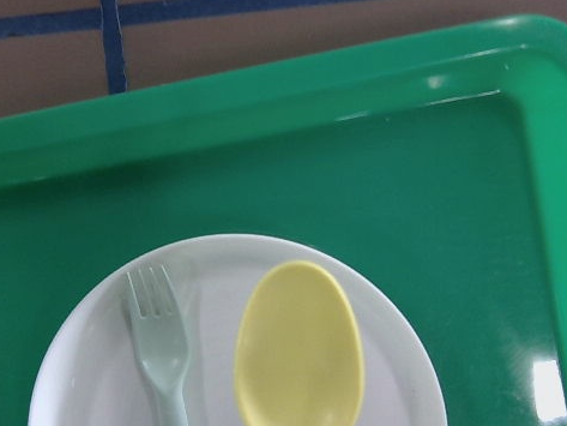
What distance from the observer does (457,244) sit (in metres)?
0.263

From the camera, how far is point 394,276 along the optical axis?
263 millimetres

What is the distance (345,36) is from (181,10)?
77mm

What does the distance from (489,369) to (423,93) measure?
0.430 ft

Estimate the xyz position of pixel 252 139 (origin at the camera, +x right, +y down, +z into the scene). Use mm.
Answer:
(-15, -34, 259)

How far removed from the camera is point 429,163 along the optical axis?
0.861ft

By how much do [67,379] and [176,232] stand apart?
0.083m

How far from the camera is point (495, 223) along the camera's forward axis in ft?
0.864

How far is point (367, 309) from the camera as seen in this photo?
0.246 metres

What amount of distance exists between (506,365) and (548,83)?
0.420 ft

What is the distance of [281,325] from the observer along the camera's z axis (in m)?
0.206

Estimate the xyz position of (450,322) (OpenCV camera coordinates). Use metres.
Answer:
(0.078, 0.051, 0.263)

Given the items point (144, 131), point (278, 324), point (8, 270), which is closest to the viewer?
point (278, 324)

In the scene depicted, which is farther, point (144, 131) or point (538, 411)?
point (538, 411)

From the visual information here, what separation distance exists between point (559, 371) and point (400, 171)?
11.8 centimetres

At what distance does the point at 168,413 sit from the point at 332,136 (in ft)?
0.486

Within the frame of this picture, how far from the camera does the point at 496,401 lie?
10.32 inches

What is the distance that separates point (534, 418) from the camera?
0.262m

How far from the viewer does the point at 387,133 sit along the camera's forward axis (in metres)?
0.261

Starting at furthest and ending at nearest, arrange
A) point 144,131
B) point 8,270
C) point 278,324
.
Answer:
point 8,270, point 144,131, point 278,324

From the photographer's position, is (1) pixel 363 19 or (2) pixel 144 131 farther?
(1) pixel 363 19

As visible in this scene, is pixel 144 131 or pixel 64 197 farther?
pixel 64 197

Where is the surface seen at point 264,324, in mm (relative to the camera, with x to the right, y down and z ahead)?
(-7, 42, 207)
